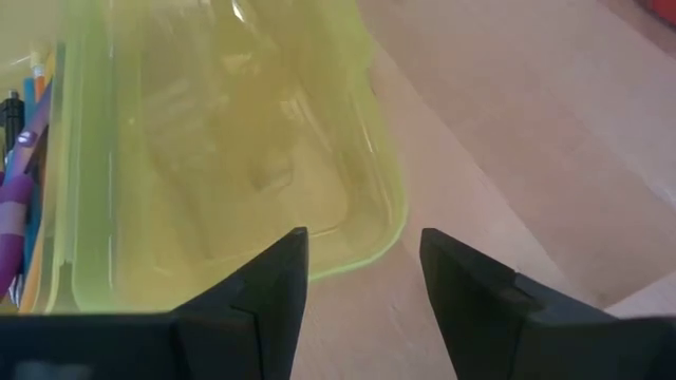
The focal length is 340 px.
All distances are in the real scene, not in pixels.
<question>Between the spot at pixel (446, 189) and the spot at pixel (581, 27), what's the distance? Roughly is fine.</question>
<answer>Roughly 10 cm.</answer>
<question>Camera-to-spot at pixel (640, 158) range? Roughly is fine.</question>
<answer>The spot at pixel (640, 158) sits about 14 cm away.</answer>
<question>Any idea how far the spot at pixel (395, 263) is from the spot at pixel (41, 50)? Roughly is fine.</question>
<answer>My estimate is 27 cm.</answer>
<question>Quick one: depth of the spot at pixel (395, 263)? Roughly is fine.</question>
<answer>Close to 15 cm.</answer>
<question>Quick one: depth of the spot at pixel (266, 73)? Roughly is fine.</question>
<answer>Approximately 20 cm.</answer>
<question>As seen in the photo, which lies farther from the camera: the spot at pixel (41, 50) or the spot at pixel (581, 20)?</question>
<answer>That would be the spot at pixel (41, 50).</answer>
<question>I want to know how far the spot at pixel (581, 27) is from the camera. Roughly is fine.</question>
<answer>That's 16 cm.</answer>
